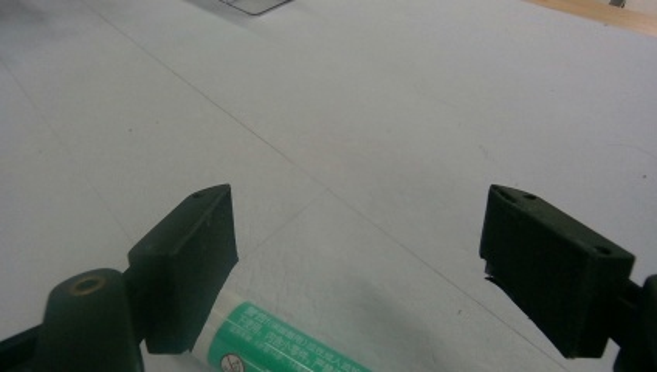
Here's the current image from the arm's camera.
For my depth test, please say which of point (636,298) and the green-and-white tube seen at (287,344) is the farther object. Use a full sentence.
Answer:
From the camera's viewpoint, the farther of point (636,298) and the green-and-white tube seen at (287,344) is the green-and-white tube seen at (287,344).
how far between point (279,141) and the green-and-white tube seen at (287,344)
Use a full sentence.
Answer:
The distance of point (279,141) from the green-and-white tube seen at (287,344) is about 13.0 centimetres.
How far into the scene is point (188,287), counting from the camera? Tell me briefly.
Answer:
The camera sees point (188,287) at a depth of 7.0 centimetres.
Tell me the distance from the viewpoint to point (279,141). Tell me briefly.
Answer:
Point (279,141) has a depth from the camera of 21.3 centimetres.
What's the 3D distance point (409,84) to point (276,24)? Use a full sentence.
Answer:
Measured in 3D, the distance from point (409,84) to point (276,24) is 14.7 centimetres.
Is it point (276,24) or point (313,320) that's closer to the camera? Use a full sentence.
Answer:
When point (276,24) and point (313,320) are compared by distance to the camera, the closer is point (313,320).
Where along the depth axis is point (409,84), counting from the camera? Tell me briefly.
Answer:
From the lens, point (409,84) is about 24.9 centimetres away.
